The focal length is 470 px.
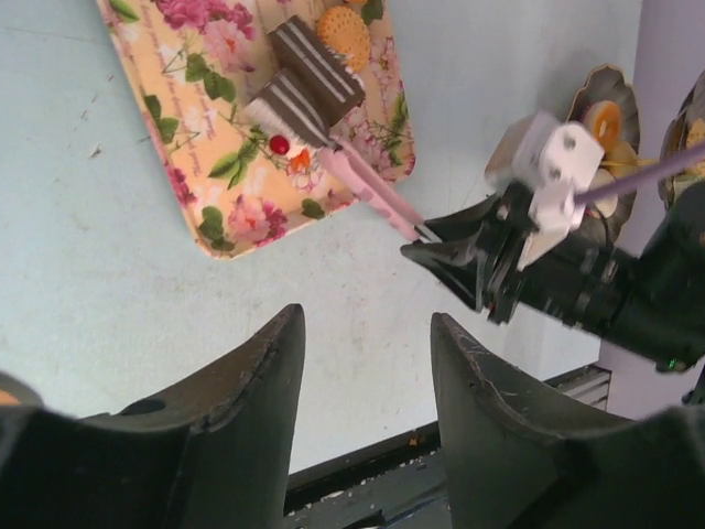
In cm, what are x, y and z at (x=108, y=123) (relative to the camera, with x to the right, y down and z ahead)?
(-14.3, -8.2, 28.2)

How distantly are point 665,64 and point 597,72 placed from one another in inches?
10.27

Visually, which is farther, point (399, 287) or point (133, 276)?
point (399, 287)

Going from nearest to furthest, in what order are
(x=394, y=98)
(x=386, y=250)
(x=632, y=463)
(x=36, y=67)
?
(x=632, y=463), (x=36, y=67), (x=394, y=98), (x=386, y=250)

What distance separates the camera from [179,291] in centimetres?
32.1

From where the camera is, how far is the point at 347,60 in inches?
14.36

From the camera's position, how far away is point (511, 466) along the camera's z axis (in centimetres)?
6.3

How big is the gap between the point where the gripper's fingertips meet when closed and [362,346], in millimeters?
291

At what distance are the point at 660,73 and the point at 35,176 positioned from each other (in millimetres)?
869

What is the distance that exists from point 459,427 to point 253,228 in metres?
0.271

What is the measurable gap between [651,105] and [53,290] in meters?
0.868

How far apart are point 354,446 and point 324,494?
0.048m

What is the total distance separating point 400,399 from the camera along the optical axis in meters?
0.478

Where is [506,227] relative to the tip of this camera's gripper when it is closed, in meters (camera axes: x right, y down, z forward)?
(0.086, -0.040, 0.124)

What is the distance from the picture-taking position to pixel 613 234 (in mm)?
680

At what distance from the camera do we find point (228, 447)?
0.237 ft

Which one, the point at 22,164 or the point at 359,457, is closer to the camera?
the point at 22,164

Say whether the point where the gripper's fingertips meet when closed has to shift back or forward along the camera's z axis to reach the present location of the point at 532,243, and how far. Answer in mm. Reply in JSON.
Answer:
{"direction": "forward", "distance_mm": 105}

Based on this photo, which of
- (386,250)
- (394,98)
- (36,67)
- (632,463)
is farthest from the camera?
(386,250)

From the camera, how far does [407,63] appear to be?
0.423 metres

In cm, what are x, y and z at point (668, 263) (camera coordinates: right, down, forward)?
(15.5, 0.0, 22.4)

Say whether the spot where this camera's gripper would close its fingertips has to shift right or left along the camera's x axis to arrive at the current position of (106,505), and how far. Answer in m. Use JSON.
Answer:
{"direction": "left", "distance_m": 0.028}

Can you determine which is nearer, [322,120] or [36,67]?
[36,67]

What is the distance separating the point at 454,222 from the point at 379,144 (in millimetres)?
113

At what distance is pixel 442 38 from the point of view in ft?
1.466

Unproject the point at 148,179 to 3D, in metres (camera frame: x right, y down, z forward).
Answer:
(-0.127, -0.053, 0.300)

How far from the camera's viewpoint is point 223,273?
0.339 metres
